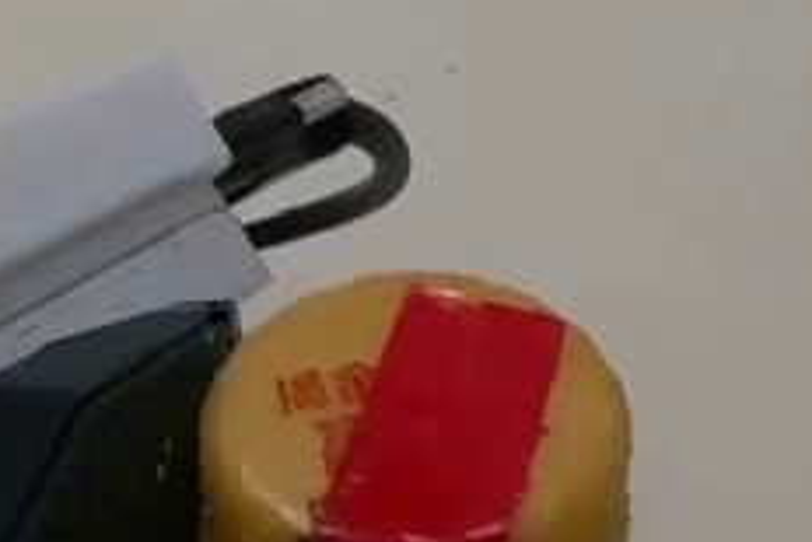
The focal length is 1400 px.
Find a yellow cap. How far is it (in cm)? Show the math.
Position in the image: (418, 438)
Endpoints: (214, 521), (624, 535)
Size in pixels = sqrt((624 - 214)^2 + (535 - 521)^2) = 410 px
Real size ≈ 2.6 cm
Depth = focal length * real size / size in pixels = 1400 * 2.6 / 410 = 8.9 cm
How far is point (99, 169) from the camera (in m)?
0.128
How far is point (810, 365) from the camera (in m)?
0.364
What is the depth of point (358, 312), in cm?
9.4
